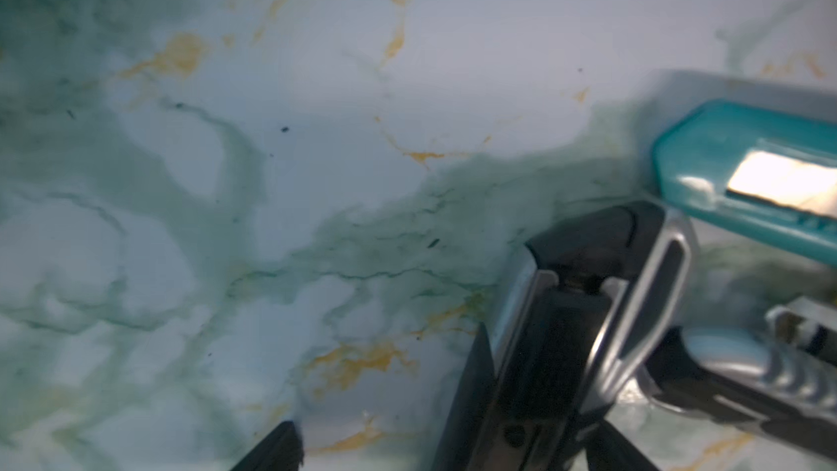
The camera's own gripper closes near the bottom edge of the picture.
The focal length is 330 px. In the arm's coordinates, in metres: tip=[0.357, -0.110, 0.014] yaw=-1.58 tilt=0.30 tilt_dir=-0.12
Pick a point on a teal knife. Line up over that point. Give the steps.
Teal knife: at (770, 176)
Where the gripper would land: (436, 431)
Offset right in the image ≈ 0.074 m
Offset up in the image ≈ 0.068 m
Image right, in the arm's axes = (cos(yaw), sin(yaw)) = (cos(-1.58), sin(-1.58)) = (-0.009, -1.000)
Image up, in the arm's axes = (-sin(yaw), cos(yaw)) = (1.000, -0.009)
Move = offset right × image right + offset up × image up = 0.074 × (-0.009, -1.000) + 0.068 × (1.000, -0.009) = (0.067, -0.075) m
Goal = tip + move = (0.357, -0.110) + (0.067, -0.075) = (0.424, -0.185) m
Length of the move = √(0.067² + (-0.075)²) = 0.101 m
Lined up to begin with (within 0.02 m)? 0.101 ≥ 0.02, so no
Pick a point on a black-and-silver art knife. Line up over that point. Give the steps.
Black-and-silver art knife: at (537, 363)
Where the gripper would land: (436, 431)
Offset right in the image ≈ 0.022 m
Offset up in the image ≈ 0.030 m
Image right, in the arm's axes = (cos(yaw), sin(yaw)) = (cos(-1.58), sin(-1.58)) = (-0.009, -1.000)
Image up, in the arm's axes = (-sin(yaw), cos(yaw)) = (1.000, -0.009)
Move = offset right × image right + offset up × image up = 0.022 × (-0.009, -1.000) + 0.030 × (1.000, -0.009) = (0.030, -0.022) m
Goal = tip + move = (0.357, -0.110) + (0.030, -0.022) = (0.387, -0.132) m
Length of the move = √(0.030² + (-0.022)²) = 0.037 m
Lined up to begin with (within 0.02 m)? 0.037 ≥ 0.02, so no
